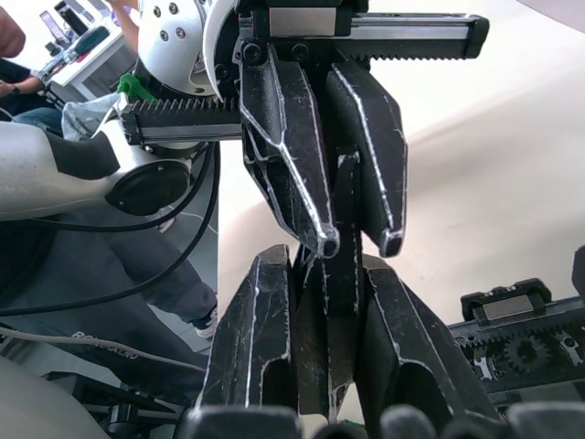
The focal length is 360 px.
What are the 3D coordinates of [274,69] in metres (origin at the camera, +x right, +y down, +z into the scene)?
(-0.005, -0.038, 0.088)

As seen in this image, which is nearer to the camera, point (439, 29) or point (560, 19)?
point (439, 29)

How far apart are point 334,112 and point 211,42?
0.052 metres

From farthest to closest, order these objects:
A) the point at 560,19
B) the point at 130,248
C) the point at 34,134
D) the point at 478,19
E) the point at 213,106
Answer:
the point at 130,248
the point at 560,19
the point at 34,134
the point at 213,106
the point at 478,19

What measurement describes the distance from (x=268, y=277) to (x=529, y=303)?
0.138m

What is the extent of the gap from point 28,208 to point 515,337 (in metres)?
0.292

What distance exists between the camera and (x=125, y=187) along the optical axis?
0.262 m

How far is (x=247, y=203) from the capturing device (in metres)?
0.398

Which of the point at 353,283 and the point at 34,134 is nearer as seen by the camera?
the point at 353,283

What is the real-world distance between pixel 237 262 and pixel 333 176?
292mm

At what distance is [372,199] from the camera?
0.218 feet

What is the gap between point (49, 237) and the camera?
0.622 meters

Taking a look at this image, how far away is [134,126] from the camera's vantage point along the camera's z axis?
145 mm

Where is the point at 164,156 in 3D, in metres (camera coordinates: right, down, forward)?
(-0.096, -0.047, 0.259)

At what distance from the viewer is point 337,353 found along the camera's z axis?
0.234 ft

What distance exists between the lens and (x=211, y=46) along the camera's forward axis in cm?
11.4

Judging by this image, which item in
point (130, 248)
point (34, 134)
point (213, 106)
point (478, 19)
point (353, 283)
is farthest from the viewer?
point (130, 248)

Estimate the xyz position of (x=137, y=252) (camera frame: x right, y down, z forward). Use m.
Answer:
(-0.365, 0.074, 0.823)

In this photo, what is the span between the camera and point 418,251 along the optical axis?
262mm

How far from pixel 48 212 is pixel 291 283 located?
24.4 centimetres

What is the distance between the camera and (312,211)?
2.40 inches

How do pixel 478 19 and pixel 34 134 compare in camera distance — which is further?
pixel 34 134

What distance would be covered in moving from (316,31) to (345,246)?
2.42 inches
